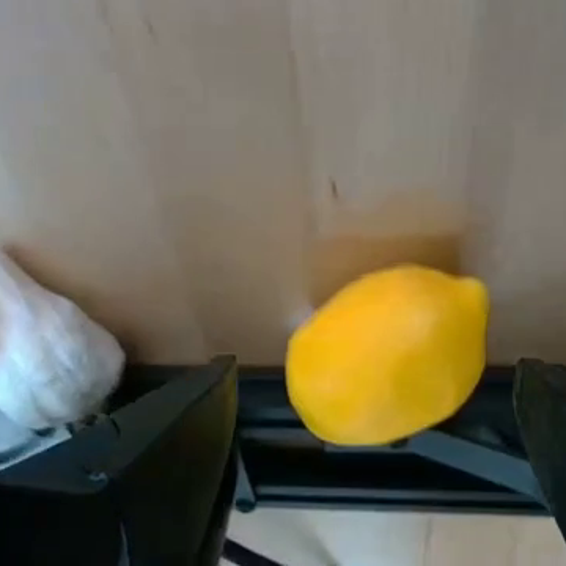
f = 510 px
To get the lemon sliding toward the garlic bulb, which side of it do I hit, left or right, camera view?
right
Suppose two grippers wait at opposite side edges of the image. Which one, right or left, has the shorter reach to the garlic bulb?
left
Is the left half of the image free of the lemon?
yes
